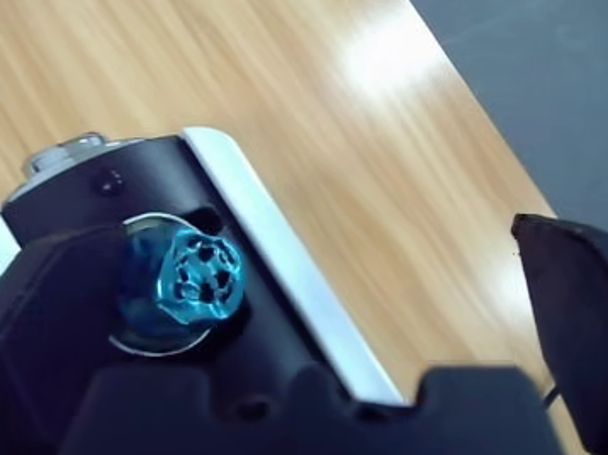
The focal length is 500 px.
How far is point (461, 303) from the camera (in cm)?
41.7
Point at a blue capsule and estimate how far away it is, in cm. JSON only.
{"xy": [182, 280], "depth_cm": 12.3}
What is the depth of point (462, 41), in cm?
160.8
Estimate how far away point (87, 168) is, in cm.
13.1
